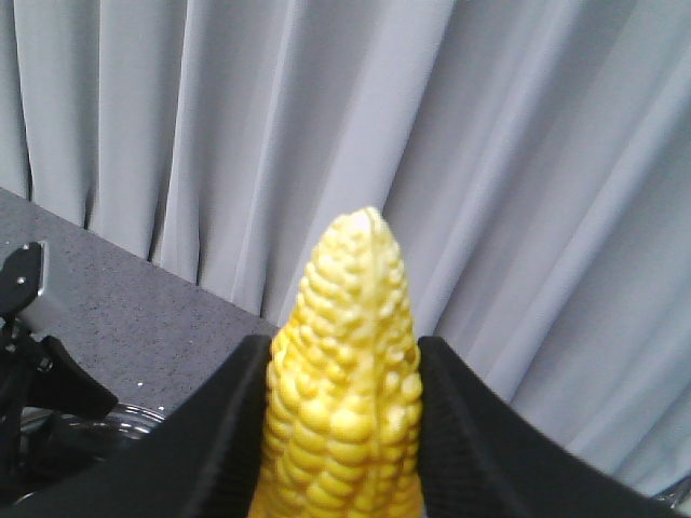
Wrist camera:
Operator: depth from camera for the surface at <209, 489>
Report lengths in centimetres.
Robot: 6.8 centimetres
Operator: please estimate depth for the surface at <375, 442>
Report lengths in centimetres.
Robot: 9.9 centimetres
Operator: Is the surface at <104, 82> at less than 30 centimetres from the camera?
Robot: No
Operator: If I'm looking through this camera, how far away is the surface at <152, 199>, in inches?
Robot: 31.5 inches
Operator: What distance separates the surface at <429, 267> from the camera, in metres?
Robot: 0.681 metres
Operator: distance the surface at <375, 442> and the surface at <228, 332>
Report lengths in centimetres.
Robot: 70.4 centimetres
